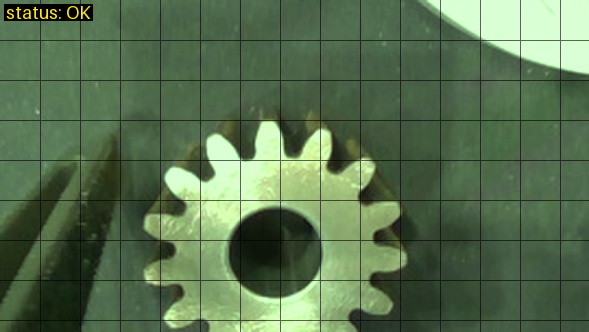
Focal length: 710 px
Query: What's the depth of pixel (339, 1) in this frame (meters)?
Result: 0.130
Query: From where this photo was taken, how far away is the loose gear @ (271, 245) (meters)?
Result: 0.135
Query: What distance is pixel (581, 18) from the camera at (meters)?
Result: 0.128
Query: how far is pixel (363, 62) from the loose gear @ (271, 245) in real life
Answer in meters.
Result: 0.039
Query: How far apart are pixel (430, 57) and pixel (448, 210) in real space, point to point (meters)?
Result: 0.030
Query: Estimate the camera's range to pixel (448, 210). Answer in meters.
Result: 0.139
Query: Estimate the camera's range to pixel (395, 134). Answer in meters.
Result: 0.135
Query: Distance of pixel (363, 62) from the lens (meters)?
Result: 0.133
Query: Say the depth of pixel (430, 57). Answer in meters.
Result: 0.133
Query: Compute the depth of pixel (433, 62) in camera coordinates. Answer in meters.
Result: 0.133
